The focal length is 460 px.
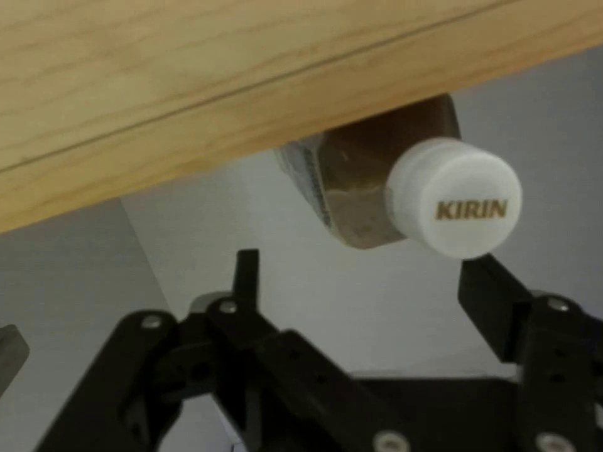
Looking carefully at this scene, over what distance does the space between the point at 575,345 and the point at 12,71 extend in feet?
0.47

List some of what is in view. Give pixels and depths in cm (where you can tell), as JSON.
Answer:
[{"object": "cabinet", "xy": [188, 120], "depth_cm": 11.7}, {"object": "bottle", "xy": [399, 179]}]

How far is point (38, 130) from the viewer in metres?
0.12

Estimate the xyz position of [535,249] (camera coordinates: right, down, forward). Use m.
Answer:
(0.217, 0.022, 0.440)

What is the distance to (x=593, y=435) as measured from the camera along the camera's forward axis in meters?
0.07

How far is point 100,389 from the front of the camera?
8.8 centimetres

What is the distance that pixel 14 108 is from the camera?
115 millimetres

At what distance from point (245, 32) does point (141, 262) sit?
0.34 meters

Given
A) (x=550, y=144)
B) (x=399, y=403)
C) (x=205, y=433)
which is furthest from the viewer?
(x=205, y=433)

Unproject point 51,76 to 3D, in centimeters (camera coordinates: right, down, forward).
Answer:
(-6.3, -3.8, 11.3)

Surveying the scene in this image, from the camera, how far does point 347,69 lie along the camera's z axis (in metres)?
0.11

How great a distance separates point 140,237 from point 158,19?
33.9cm

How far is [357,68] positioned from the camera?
114 millimetres

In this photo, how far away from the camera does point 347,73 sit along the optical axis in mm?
115

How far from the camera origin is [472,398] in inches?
3.62

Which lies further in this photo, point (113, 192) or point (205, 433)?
point (205, 433)

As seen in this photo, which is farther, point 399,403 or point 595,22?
point 595,22

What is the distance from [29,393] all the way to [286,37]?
231 mm
